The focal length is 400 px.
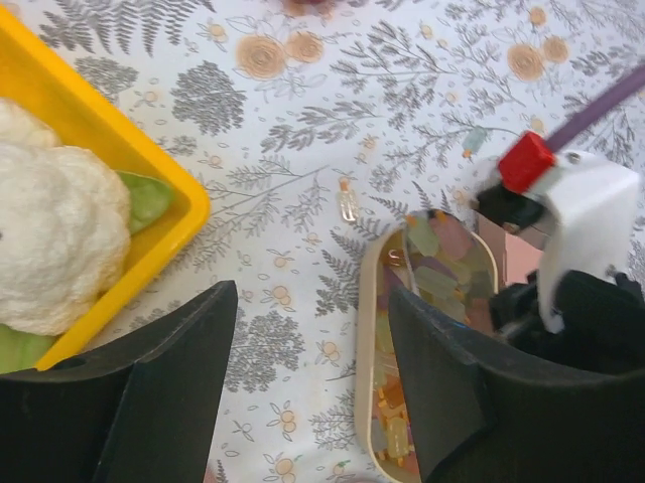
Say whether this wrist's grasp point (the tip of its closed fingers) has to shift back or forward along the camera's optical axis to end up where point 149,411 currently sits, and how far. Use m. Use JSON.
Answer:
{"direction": "back", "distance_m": 0.074}

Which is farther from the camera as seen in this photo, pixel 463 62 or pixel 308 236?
pixel 463 62

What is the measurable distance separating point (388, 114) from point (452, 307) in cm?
18.5

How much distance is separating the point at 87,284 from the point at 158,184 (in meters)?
0.079

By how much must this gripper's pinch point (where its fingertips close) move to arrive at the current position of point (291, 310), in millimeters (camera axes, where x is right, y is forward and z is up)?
(-17, 165, -34)

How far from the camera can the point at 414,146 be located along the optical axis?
0.354 meters

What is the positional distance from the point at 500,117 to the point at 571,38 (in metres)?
0.131

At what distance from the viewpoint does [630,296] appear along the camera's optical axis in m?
0.156

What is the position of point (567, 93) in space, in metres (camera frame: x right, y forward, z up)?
(0.256, 0.395, 0.154)

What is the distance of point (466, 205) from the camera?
35.6 cm

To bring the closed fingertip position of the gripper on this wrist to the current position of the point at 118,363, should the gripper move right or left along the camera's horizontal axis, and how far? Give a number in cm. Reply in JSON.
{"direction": "left", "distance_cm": 3.5}

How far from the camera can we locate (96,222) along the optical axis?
0.771 feet

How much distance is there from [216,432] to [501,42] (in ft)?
1.434

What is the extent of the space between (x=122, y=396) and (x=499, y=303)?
16.9 cm

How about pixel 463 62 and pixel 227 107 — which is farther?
pixel 463 62

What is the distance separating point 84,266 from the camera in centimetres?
23.1

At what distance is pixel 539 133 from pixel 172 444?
1.366 feet

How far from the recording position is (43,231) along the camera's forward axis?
0.688 ft

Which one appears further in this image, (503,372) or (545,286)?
(545,286)

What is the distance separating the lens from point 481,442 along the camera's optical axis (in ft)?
0.227

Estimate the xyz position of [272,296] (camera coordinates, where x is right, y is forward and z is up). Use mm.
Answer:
(-33, 313, -40)

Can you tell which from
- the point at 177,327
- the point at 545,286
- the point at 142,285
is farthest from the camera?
the point at 142,285

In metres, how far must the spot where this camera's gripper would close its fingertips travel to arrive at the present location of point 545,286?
0.097

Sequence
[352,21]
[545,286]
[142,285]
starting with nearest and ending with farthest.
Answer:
[545,286], [142,285], [352,21]

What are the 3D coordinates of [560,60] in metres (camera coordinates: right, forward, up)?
(0.251, 0.398, 0.188)

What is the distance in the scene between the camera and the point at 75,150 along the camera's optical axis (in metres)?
0.248

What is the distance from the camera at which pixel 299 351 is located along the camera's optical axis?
0.312 meters
